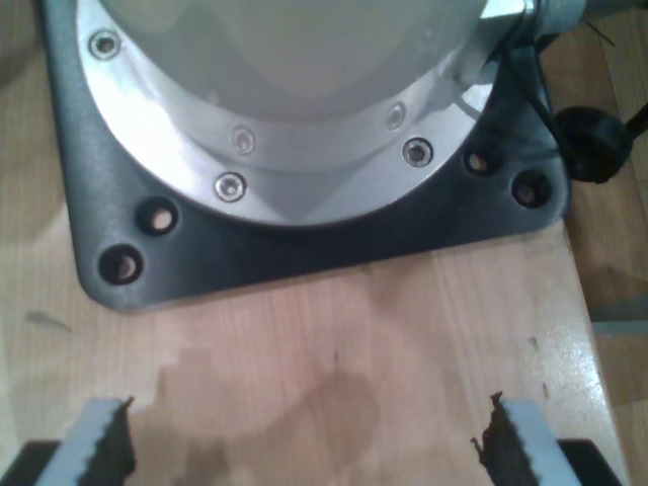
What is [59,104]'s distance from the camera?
180 millimetres

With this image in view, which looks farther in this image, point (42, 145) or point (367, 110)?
point (42, 145)

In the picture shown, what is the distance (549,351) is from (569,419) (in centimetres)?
2.0

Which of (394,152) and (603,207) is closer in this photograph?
(394,152)

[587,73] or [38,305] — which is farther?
[587,73]

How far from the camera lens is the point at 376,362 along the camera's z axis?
7.13 inches

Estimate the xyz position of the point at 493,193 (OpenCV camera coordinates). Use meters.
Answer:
(0.050, -0.016, 0.185)

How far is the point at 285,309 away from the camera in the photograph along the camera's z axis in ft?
0.597

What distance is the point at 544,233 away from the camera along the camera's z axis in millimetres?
189

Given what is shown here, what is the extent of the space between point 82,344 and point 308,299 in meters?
0.066

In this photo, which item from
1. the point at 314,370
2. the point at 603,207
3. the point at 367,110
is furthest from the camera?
the point at 603,207

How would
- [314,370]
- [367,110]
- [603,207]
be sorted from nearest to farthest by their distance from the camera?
[367,110] < [314,370] < [603,207]

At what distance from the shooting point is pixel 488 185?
185 millimetres

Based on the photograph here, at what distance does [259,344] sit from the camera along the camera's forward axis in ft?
0.591

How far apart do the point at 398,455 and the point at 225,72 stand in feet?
0.383

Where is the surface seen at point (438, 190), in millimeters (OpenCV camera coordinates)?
(34, -17, 184)

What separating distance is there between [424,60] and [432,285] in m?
0.074

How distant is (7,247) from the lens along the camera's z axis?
18.0 centimetres

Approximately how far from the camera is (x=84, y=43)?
6.84 inches

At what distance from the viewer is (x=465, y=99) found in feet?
0.579

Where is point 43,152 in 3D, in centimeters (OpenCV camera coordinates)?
(-8.4, -2.8, 18.5)

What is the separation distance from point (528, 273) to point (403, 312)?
0.040 metres

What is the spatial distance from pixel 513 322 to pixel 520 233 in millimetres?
27
